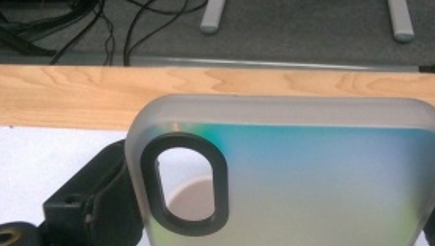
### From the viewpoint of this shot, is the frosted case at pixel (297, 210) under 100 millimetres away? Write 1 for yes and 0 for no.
1

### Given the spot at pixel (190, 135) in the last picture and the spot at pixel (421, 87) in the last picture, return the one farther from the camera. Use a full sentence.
My answer is the spot at pixel (421, 87) in the last picture.

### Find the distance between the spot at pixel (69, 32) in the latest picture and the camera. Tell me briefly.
Somewhere near 1493 millimetres.

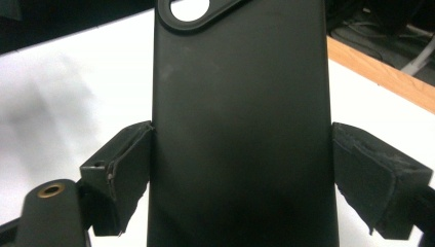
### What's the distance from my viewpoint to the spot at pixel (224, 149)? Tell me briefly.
Roughly 91 millimetres from the viewpoint.

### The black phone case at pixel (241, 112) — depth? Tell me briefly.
Estimated at 92 millimetres.

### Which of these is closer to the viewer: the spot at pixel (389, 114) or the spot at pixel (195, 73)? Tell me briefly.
The spot at pixel (195, 73) is nearer.

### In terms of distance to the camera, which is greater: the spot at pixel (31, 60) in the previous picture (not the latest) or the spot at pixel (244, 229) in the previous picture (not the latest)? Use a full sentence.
I think the spot at pixel (31, 60) in the previous picture (not the latest).

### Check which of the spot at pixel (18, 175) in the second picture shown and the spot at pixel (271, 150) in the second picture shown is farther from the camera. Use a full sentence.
The spot at pixel (18, 175) in the second picture shown is the farther one.

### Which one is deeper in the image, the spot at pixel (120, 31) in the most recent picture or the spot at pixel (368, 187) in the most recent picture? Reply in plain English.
Farther: the spot at pixel (120, 31) in the most recent picture

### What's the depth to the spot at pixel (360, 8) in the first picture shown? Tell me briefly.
Depth: 1413 millimetres.

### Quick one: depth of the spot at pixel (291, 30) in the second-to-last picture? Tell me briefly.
It's about 1370 millimetres away.

